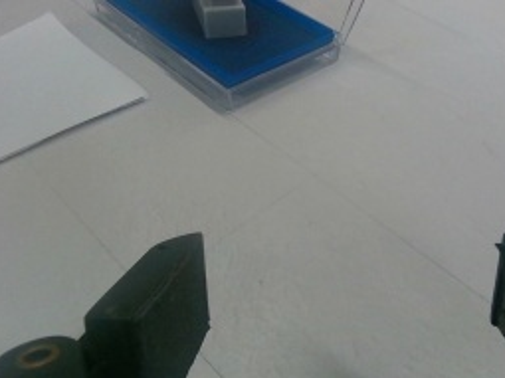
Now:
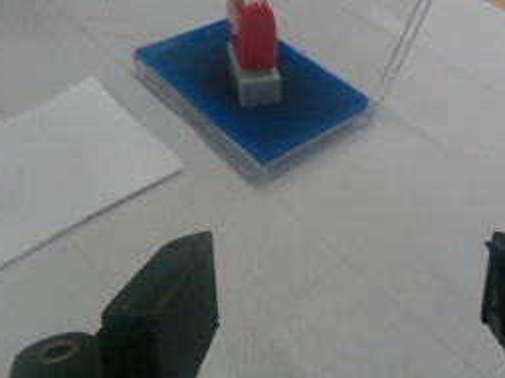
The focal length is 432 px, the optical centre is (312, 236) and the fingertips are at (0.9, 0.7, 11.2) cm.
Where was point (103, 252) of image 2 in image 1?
[62, 172]
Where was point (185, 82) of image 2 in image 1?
[148, 17]
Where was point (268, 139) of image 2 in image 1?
[233, 65]
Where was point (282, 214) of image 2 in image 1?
[250, 139]
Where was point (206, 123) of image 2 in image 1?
[170, 55]
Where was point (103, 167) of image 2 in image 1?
[62, 95]
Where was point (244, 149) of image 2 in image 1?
[209, 75]
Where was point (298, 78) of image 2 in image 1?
[263, 14]
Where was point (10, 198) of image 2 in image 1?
out of view
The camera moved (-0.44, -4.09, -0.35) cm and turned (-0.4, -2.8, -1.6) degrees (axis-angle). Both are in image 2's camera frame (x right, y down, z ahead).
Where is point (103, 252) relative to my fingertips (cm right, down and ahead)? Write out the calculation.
Same point in image 1: (62, 172)
Lens distortion: small
Corrected for the turn = (62, 172) rotated by (0.4, 2.8, 1.6) degrees = (91, 164)
Shift in y = 164 - 252 = -88 px
Pixels from centre = 164 - 236 = -72 px
Depth = (focal length * move down - pixels from centre * move ahead) / shift = (432 * (-4.09) - (-72) * (-0.35)) / (-88) = (-1766.88 - 25.2) / (-88) = -1792.08 / (-88) = 20.4 cm
Right of the camera = (x - centre x) * depth / focal length = (103 - 312) * 20.4 / 432 = -9.9 cm
Down from the camera = (y - centre y) * depth / focal length = (252 - 236) * 20.4 / 432 = 0.8 cm
From the fingertips = (right, down, depth) - fingertips = (-9.9, 0.8, 20.4) - (0.9, 0.7, 11.2) = (-10.8, 0.1, 9.2) cm
Between the fingers? no
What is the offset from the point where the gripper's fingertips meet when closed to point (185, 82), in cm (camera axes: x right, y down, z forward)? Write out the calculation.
Same point in image 1: (148, 17)
Lens distortion: small
Corrected for the turn = (148, 17) rotated by (0.4, 2.8, 1.6) degrees = (177, 13)
Shift in y = 13 - 82 = -69 px
Pixels from centre = 13 - 236 = -223 px
Depth = (focal length * move down - pixels from centre * move ahead) / shift = (432 * (-4.09) - (-223) * (-0.35)) / (-69) = (-1766.88 - 78.05) / (-69) = -1844.93 / (-69) = 26.7 cm
Right of the camera = (x - centre x) * depth / focal length = (185 - 312) * 26.7 / 432 = -7.8 cm
Down from the camera = (y - centre y) * depth / focal length = (82 - 236) * 26.7 / 432 = -9.5 cm
From the fingertips = (right, down, depth) - fingertips = (-7.8, -9.5, 26.7) - (0.9, 0.7, 11.2) = (-8.7, -10.2, 15.5) cm
Between the fingers? no
